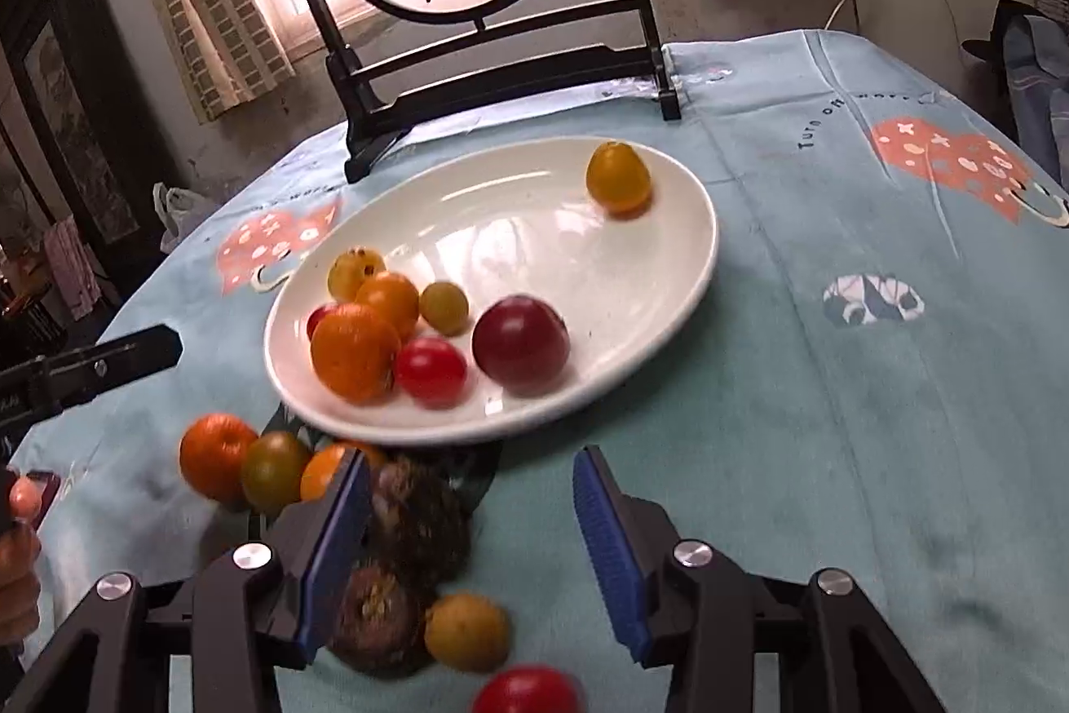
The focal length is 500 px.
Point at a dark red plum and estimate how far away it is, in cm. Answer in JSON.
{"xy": [519, 346], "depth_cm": 19.4}
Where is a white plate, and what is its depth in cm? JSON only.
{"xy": [645, 281], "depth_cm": 23.9}
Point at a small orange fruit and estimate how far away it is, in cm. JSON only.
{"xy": [617, 178], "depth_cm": 27.0}
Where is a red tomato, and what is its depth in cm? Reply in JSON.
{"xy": [526, 711], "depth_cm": 10.3}
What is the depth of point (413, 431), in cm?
17.9
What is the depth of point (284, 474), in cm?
19.5
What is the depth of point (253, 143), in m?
1.36
